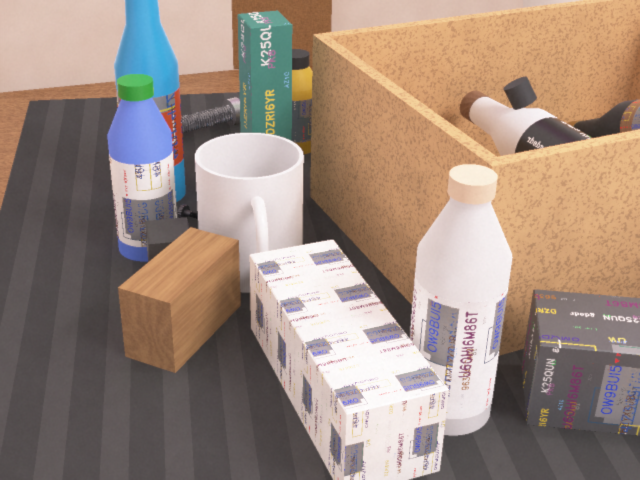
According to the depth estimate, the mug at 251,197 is 76.9 cm from the camera.
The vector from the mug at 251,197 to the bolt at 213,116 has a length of 34.8 cm.
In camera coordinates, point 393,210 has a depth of 80.1 cm.
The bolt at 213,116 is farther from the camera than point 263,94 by 23.6 cm.
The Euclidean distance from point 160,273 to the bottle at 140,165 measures 12.7 cm.
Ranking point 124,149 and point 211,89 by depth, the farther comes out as point 211,89.
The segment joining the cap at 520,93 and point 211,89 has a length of 288.7 cm.
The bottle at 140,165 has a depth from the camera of 80.7 cm.
